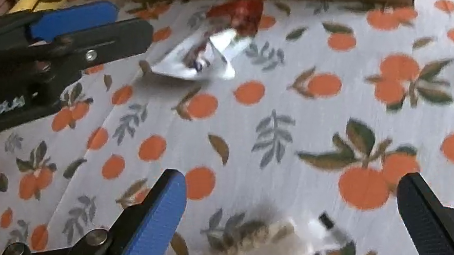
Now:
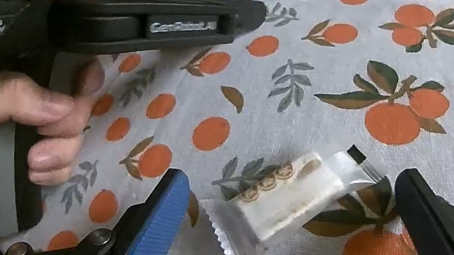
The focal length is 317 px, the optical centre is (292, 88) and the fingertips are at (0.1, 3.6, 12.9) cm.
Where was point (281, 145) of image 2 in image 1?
[261, 202]
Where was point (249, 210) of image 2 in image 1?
out of view
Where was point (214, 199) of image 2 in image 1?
[201, 251]
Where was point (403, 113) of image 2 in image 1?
[375, 178]
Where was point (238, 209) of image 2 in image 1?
out of view
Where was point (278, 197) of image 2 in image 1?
[256, 254]
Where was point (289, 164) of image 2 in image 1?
[266, 227]
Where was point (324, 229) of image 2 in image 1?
out of view
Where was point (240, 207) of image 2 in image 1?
out of view
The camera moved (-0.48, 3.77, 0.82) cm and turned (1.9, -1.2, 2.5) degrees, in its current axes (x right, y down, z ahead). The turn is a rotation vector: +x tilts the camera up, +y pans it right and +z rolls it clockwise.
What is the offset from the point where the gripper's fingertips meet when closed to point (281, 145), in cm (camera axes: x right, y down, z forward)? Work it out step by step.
Match in image 1: (261, 202)
Lens distortion: too large to triangulate
Depth ≈ 14.6 cm
Right of the camera = (x − centre x) × depth ÷ focal length = (281 − 292) × 14.6 ÷ 317 = -0.5 cm
Down from the camera = (y − centre y) × depth ÷ focal length = (145 − 88) × 14.6 ÷ 317 = 2.6 cm
From the fingertips = (right, down, depth) − fingertips = (-0.5, 2.6, 14.6) − (0.1, 3.6, 12.9) = (-0.6, -1.0, 1.7) cm
If I closed now, would that point be between the fingertips? no
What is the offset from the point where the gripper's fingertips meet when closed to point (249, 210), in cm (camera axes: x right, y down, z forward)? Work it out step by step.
Match in image 1: out of view, so can't triangulate
Depth ≈ 11.1 cm
Right of the camera ≈ -1.6 cm
Down from the camera ≈ 4.5 cm
From the fingertips = (right, down, depth) − fingertips = (-1.6, 4.5, 11.1) − (0.1, 3.6, 12.9) = (-1.7, 0.9, -1.8) cm
If I closed now, would that point be between the fingertips? yes
